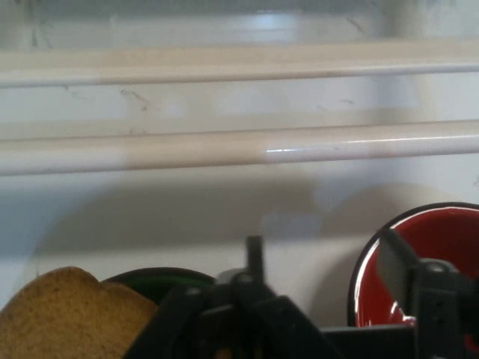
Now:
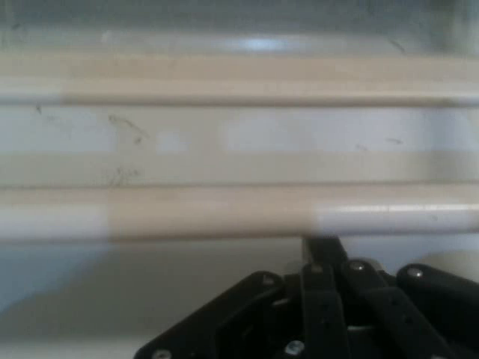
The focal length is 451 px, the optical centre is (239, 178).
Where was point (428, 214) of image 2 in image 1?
[333, 146]
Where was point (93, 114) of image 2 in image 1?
[108, 89]
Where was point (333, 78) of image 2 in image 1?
[263, 60]
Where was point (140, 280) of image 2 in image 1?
[150, 212]
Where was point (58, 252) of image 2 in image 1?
[89, 193]
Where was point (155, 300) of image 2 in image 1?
[162, 226]
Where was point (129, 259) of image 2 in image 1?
[142, 197]
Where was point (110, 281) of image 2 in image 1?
[128, 213]
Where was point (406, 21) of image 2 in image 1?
[362, 0]
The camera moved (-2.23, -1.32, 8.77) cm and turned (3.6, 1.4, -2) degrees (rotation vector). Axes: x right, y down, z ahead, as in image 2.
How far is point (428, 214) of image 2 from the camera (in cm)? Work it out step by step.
Same point in image 1: (333, 146)
Lens distortion: small
Corrected for the turn = (333, 146) rotated by (-3.6, -1.4, 2) degrees = (322, 178)
Disparity in x = 322 - 428 = -106 px
Pixels from centre = 322 - 239 = 83 px
Depth = (focal length * move right - pixels from centre * move ahead) / disparity = (451 * (-2.23) - 83 * 8.77) / (-106) = (-1005.73 - 727.91) / (-106) = -1733.64 / (-106) = 16.4 cm
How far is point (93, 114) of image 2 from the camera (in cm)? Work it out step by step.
Same point in image 1: (108, 89)
Lens distortion: small
Corrected for the turn = (108, 89) rotated by (-3.6, -1.4, 2) degrees = (100, 113)
Disparity in x = 100 - 93 = 7 px, too small to triangulate
Estimated depth ~ 32.3 cm
